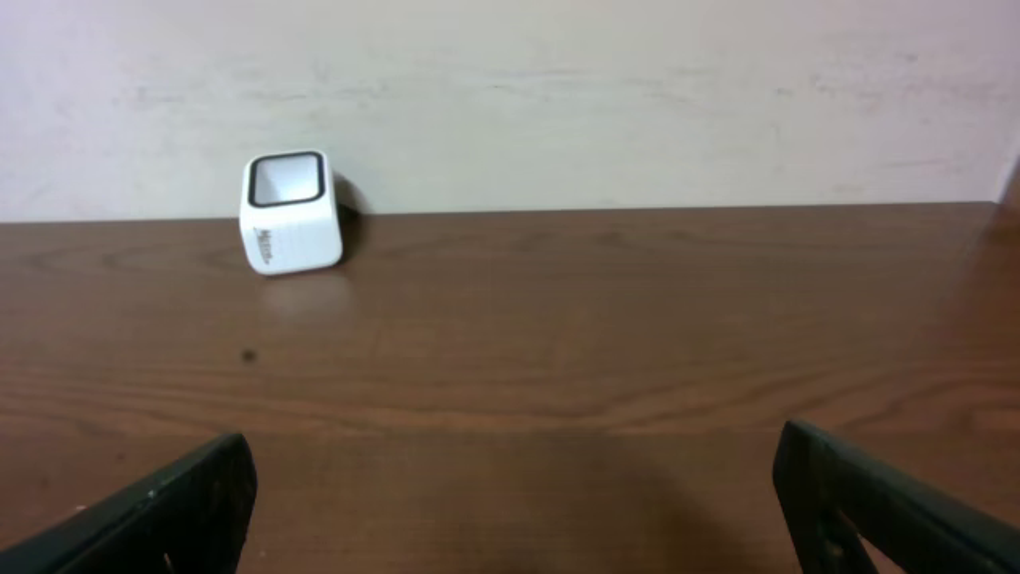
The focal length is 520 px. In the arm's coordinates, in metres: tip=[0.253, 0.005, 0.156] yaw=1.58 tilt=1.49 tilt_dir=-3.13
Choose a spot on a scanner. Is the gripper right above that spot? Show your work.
Scanner: pixel (290, 211)
Spot straight below the gripper: below the picture
Gap right in the picture ~ -0.206 m
Gap up in the picture ~ 0.385 m
Picture right, in the arm's axes = (cos(yaw), sin(yaw)) = (cos(1.58), sin(1.58)) = (-0.009, 1.000)
Picture up, in the arm's axes = (-sin(yaw), cos(yaw)) = (-1.000, -0.009)
Move = gap right * picture right + gap up * picture up = -0.206 * (-0.009, 1.000) + 0.385 * (-1.000, -0.009) = (-0.383, -0.209) m
Target = tip + move = (0.253, 0.005) + (-0.383, -0.209) = (-0.130, -0.204) m
Length of the move = sqrt((-0.383)**2 + (-0.209)**2) = 0.436 m
Lined up (within 0.02 m)? 0.436 >= 0.02, so no
